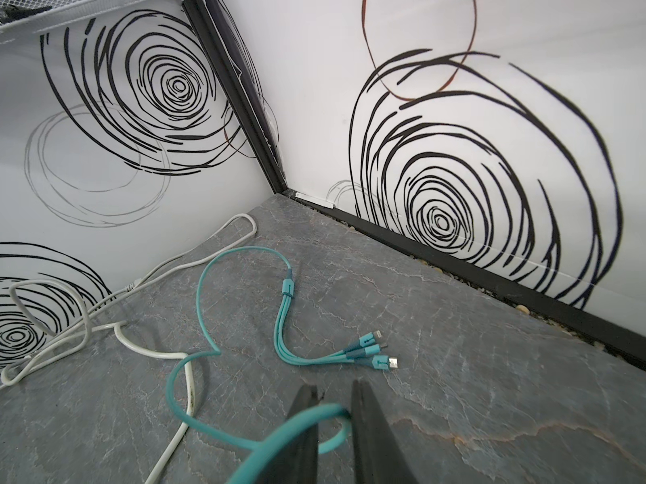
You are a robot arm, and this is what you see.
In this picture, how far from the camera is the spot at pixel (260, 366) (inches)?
11.3 in
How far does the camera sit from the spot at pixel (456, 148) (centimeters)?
26.3 cm
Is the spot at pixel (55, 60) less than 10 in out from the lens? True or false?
false
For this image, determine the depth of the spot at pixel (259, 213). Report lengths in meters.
0.566 m
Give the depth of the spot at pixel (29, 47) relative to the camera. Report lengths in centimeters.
41.1 cm
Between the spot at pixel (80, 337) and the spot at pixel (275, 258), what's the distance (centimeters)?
33.5 cm
